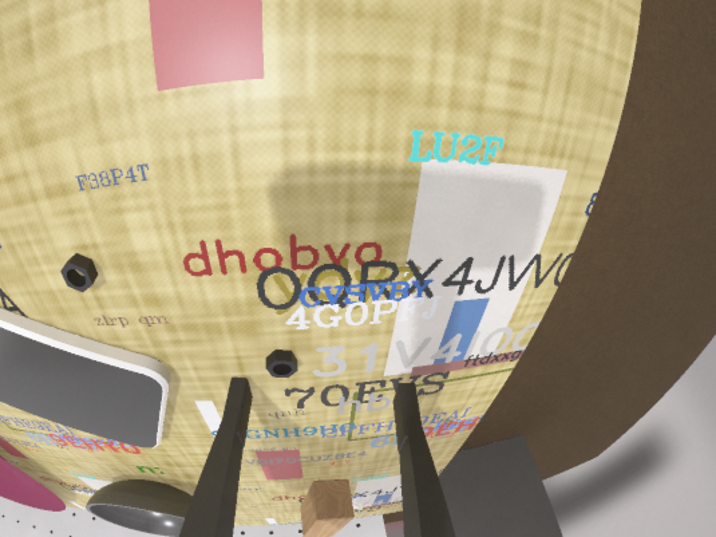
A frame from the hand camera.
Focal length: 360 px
[INFO] lens-to-phone distance: 10.1cm
[INFO] finger-to-bowl at pixel [142, 500] gap: 14.7cm
[INFO] required lateral move for the nut at pixel [75, 276]: left
[INFO] sideways move to the nut at pixel [281, 358]: 1.3cm to the left
[INFO] depth to the block: 19.3cm
[INFO] the phone side relative to gripper (left/right): left
